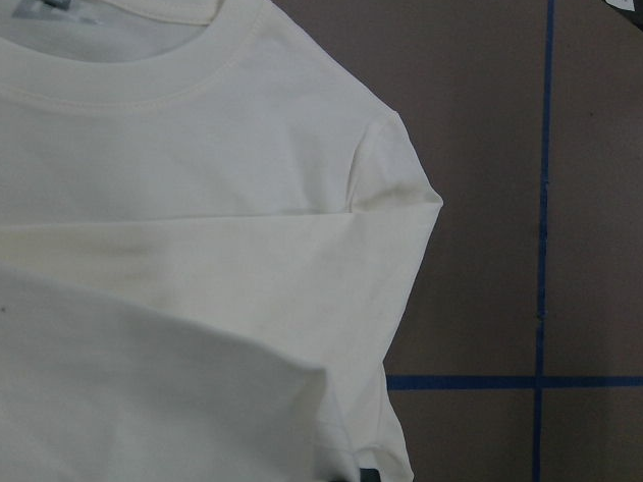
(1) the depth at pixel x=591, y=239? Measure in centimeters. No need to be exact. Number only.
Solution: 46
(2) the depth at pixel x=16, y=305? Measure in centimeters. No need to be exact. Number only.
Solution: 19
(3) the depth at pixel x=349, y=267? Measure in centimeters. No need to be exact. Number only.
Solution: 31
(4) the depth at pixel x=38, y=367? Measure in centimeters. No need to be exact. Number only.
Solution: 20
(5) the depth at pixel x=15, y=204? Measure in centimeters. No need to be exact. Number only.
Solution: 22
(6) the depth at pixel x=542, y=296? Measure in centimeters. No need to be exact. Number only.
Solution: 41
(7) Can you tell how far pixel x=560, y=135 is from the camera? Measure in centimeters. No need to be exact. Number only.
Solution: 45
